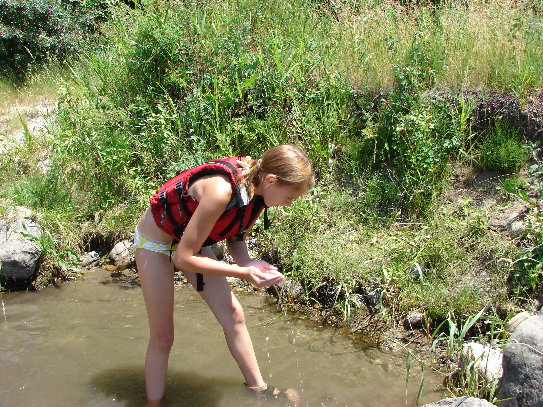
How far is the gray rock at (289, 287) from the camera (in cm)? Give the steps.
Edges: (277, 285), (305, 292)
True size ≈ 27.4 cm
Apparent size = √((305 − 277)² + (292 − 285)²) = 29 px
Focal length ≈ 390 px
Depth = focal length × true size / apparent size = 390 × 27.4 / 29 = 368.5 cm
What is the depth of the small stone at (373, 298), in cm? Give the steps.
Edges: (374, 291), (374, 307)
True size ≈ 14.3 cm
Apparent size = 307 − 291 = 16 px
Depth = focal length × true size / apparent size = 390 × 14.3 / 16 = 348.6 cm
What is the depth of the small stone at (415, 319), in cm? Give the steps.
Edges: (403, 321), (425, 320)
True size ≈ 16.9 cm
Apparent size = √((425 − 403)² + (321 − 320)²) = 22 px
Depth = focal length × true size / apparent size = 390 × 16.9 / 22 = 299.6 cm
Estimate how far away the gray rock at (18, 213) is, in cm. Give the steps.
Edges: (6, 210), (33, 213)
True size ≈ 30.6 cm
Apparent size = √((33 − 6)² + (213 − 210)²) = 27 px
Depth = focal length × true size / apparent size = 390 × 30.6 / 27 = 442.0 cm
